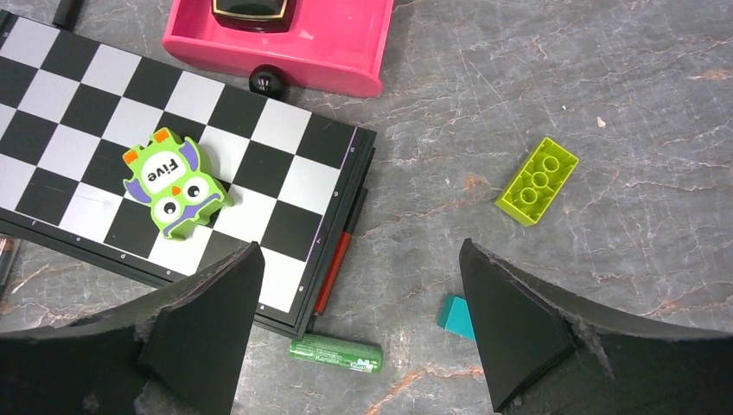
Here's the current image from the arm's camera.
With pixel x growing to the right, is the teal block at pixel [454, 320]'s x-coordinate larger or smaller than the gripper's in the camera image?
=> larger
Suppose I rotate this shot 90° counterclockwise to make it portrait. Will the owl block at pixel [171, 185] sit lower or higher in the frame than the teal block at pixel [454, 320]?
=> lower
